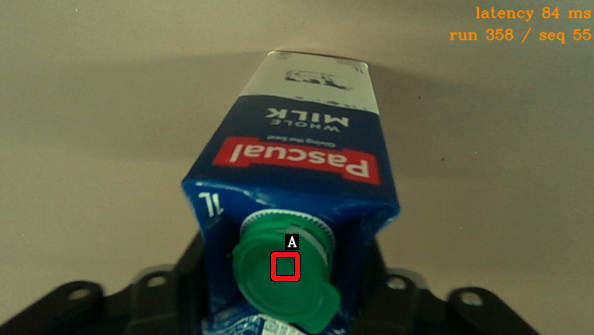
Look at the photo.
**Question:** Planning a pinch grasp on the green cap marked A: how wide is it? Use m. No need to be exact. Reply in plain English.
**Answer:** From the image, the width of the green cap marked A is estimated at 0.03 metres.

